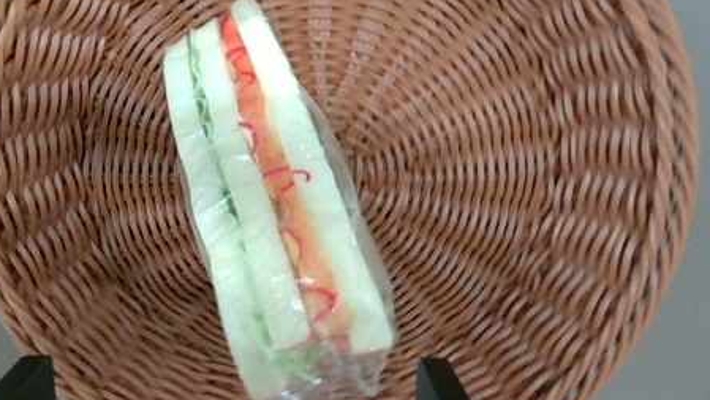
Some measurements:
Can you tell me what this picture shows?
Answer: A sandwich in clear plastic wrap is lying in a round woven basket.
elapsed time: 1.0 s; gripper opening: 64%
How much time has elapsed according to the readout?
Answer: 1.0 s
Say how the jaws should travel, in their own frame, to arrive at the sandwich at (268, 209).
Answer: 0.7 centimetres right; 3.3 centimetres up; 4.4 centimetres forward
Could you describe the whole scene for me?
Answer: Seen from above, a round brown woven basket sits on a grey surface and fills most of the view. A wrapped sandwich with white bread and layers of green and orange-red filling lies in it, left of centre. Two dark gripper tips poke in at the bottom edge.
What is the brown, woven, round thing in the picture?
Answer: It is a wicker-style basket.
